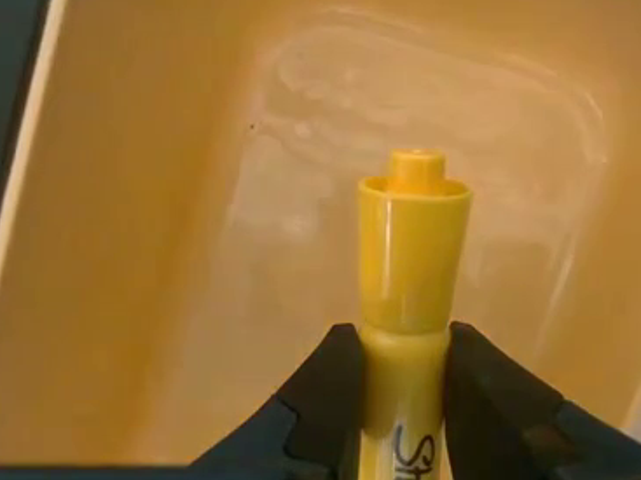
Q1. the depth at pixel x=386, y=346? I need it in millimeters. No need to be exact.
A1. 91mm

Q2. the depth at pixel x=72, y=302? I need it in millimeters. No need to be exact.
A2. 135mm

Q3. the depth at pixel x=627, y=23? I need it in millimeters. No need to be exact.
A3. 137mm

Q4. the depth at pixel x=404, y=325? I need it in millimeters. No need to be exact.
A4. 90mm

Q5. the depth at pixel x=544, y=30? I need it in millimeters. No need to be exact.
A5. 157mm

